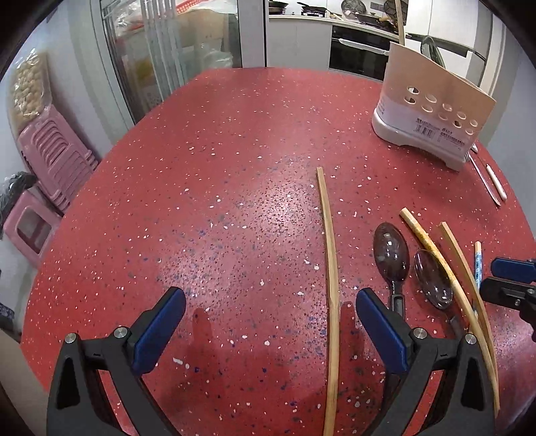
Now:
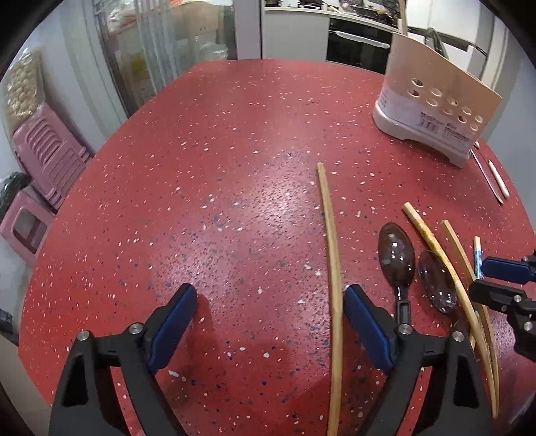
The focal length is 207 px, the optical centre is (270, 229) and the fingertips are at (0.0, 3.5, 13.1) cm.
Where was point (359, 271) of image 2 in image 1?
[355, 267]
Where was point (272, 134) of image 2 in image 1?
[275, 140]
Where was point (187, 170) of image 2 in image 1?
[195, 173]
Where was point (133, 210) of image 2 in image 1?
[143, 209]
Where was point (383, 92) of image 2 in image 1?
[381, 99]
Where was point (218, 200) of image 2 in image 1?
[224, 200]
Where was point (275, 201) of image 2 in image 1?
[278, 202]
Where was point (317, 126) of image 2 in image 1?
[317, 133]
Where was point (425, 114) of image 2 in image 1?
[421, 120]
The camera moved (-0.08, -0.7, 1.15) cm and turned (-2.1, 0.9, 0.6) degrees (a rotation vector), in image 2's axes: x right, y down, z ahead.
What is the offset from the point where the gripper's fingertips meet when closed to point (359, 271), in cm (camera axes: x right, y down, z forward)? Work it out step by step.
In image 1: (355, 267)
Lens distortion: too large to triangulate
Depth by eye ≈ 12.6 cm
Right of the camera ≈ 5.9 cm
Down from the camera ≈ 2.8 cm
From the fingertips = (right, down, depth) - fingertips = (5.9, 2.8, 12.6) - (0.0, 3.5, 13.1) = (5.9, -0.7, -0.5) cm
Between the fingers? no
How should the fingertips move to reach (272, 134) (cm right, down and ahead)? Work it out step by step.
In image 1: (275, 140)
Lens distortion: small
Corrected for the turn = (275, 140) rotated by (2.1, -0.9, -0.6) degrees = (271, 131)
Parallax in y = 131 - 134 = -3 px, too small to triangulate
Depth by eye ≈ 20.1 cm
Right of the camera ≈ 0.2 cm
Down from the camera ≈ -9.9 cm
From the fingertips = (right, down, depth) - fingertips = (0.2, -9.9, 20.1) - (0.0, 3.5, 13.1) = (0.2, -13.4, 7.0) cm
Between the fingers? no
